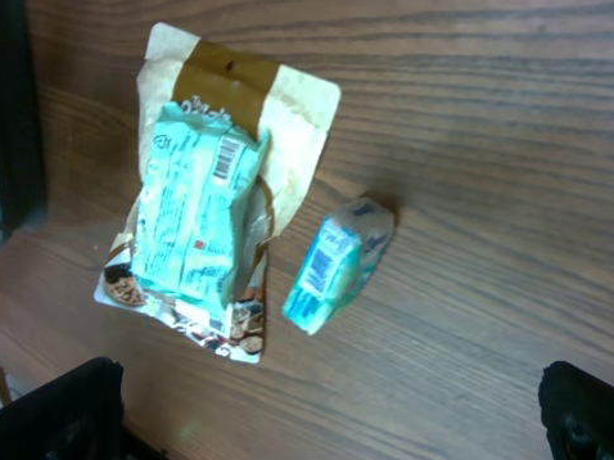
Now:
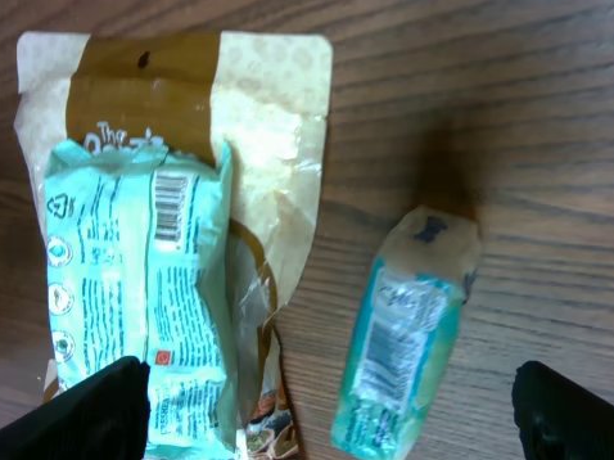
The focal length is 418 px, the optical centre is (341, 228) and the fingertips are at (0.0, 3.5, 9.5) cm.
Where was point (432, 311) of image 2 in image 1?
[345, 247]
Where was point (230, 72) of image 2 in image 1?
[279, 89]
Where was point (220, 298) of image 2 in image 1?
[240, 219]
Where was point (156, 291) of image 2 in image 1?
[205, 205]
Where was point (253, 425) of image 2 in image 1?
[239, 304]
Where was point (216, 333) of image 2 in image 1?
[233, 238]
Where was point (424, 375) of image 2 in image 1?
[336, 281]
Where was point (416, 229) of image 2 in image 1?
[355, 207]
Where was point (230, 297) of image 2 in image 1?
[246, 220]
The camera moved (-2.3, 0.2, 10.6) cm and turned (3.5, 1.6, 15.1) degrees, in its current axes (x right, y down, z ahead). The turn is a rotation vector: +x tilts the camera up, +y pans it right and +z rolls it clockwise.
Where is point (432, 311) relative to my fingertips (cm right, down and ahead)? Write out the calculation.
In image 1: (345, 247)
Lens distortion: small
Without the rotation = (345, 247) rotated by (-3.5, -1.6, -15.1) degrees = (342, 272)
Disparity in x = 342 - 432 = -90 px
Pixels from centre = 342 - 341 = 1 px
Depth = (focal length × move right - pixels from centre × move ahead) / disparity = (418 × (-2.3) - 1 × 10.6) / (-90) = (-961.4 - 10.6) / (-90) = -972 / (-90) = 10.8 cm
Right of the camera = (x - centre x) × depth / focal length = (432 - 341) × 10.8 / 418 = 2.4 cm
Down from the camera = (y - centre y) × depth / focal length = (311 - 228) × 10.8 / 418 = 2.1 cm
Offset = (right, down, depth) - fingertips = (2.4, 2.1, 10.8) - (0.0, 3.5, 9.5) = (2.4, -1.4, 1.3) cm
Between the fingers? no
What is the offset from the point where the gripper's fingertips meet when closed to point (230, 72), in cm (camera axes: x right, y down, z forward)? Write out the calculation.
In image 1: (279, 89)
Lens distortion: small
Without the rotation = (279, 89) rotated by (-3.5, -1.6, -15.1) degrees = (238, 138)
Disparity in y = 138 - 72 = 66 px
Pixels from centre = 138 - 228 = -90 px
Depth = (focal length × move down - pixels from centre × move ahead) / disparity = (418 × 0.2 - (-90) × 10.6) / 66 = (83.6 - (-954)) / 66 = 1037.6 / 66 = 15.7 cm
Right of the camera = (x - centre x) × depth / focal length = (230 - 341) × 15.7 / 418 = -4.2 cm
Down from the camera = (y - centre y) × depth / focal length = (72 - 228) × 15.7 / 418 = -5.9 cm
Offset = (right, down, depth) - fingertips = (-4.2, -5.9, 15.7) - (0.0, 3.5, 9.5) = (-4.2, -9.4, 6.2) cm
Between the fingers? no
